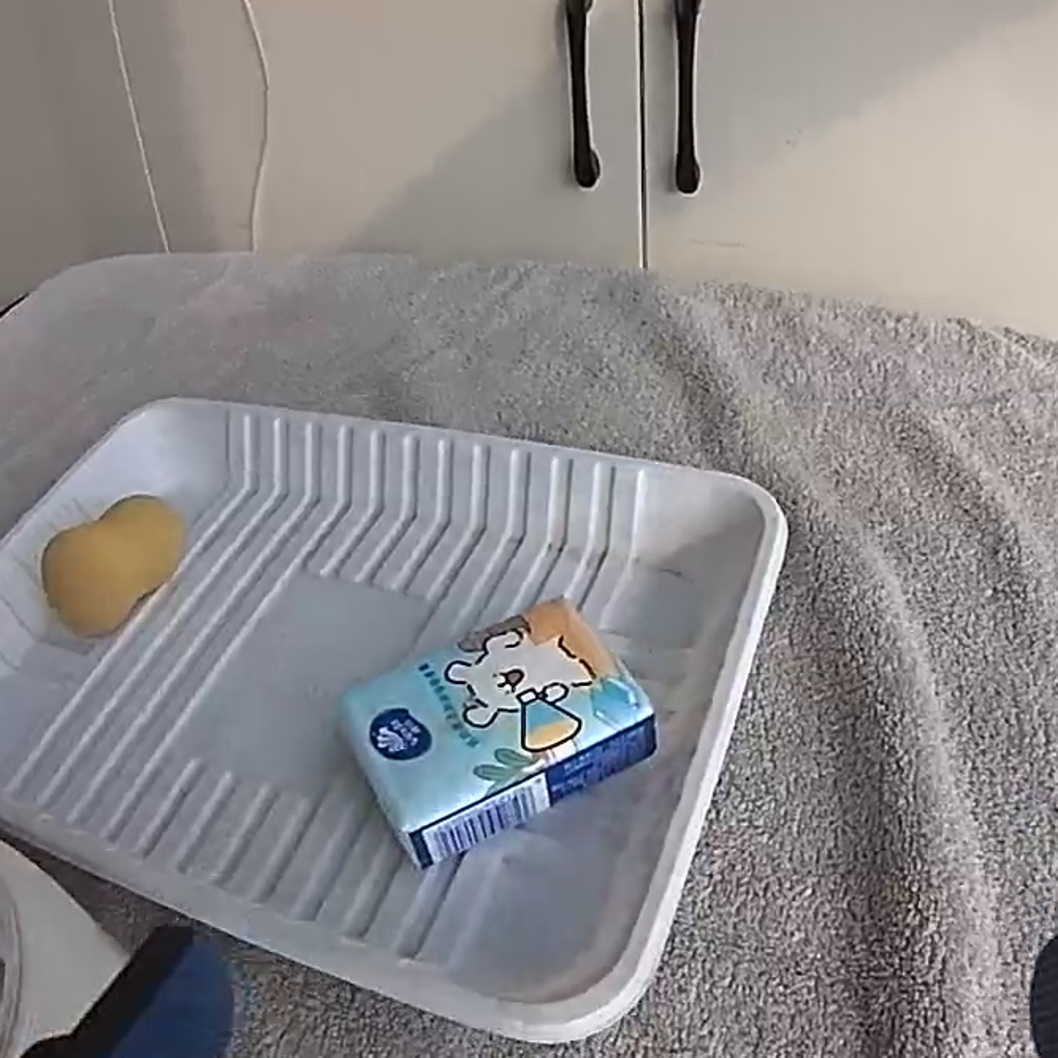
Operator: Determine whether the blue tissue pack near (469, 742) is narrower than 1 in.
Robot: No
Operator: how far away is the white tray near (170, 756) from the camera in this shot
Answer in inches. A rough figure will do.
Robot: Roughly 11 in
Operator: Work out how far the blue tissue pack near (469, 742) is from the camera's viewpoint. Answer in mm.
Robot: Roughly 249 mm
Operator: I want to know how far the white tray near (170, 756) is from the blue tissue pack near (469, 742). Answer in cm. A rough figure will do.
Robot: Roughly 11 cm
